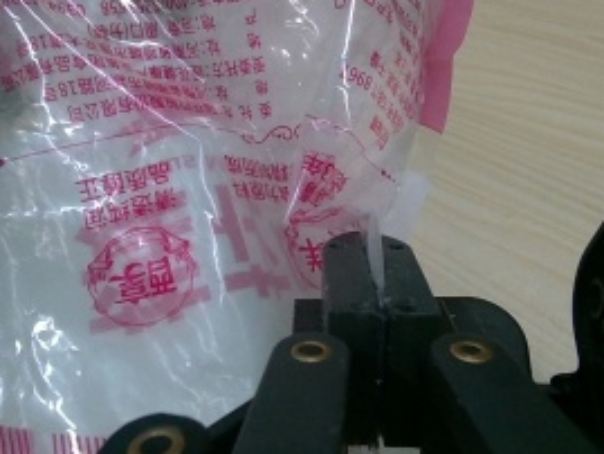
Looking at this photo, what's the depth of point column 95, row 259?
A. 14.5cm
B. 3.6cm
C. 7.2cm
A
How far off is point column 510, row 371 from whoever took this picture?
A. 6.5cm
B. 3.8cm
A
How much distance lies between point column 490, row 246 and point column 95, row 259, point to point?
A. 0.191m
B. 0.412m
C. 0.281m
A
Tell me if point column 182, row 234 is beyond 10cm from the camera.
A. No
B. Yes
B
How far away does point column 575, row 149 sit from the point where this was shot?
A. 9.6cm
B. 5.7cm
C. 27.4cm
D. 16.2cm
C
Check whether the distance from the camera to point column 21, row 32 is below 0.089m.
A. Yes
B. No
B
